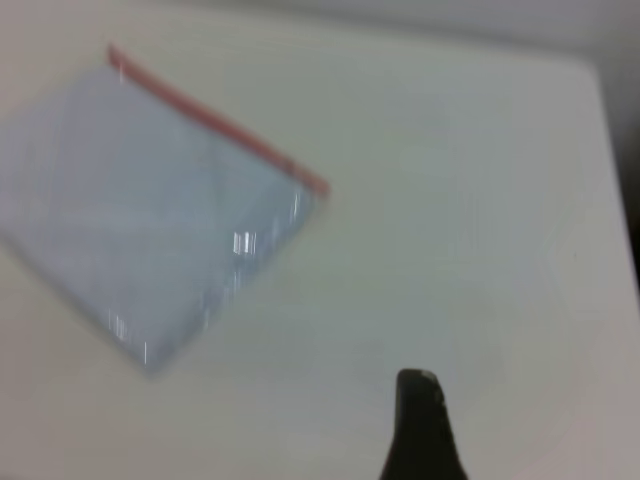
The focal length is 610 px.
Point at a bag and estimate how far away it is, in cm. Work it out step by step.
Pixel: (151, 200)
Endpoints: (52, 284), (205, 115)
Apparent size = √((205 - 52)² + (284 - 115)²) = 228 px
True size ≈ 24.0 cm
Distance from the camera = focal length · true size / apparent size = 610 · 24.0 / 228 = 64.2 cm
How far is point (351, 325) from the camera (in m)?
0.534
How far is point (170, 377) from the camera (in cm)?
50.1
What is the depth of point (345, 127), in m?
0.667
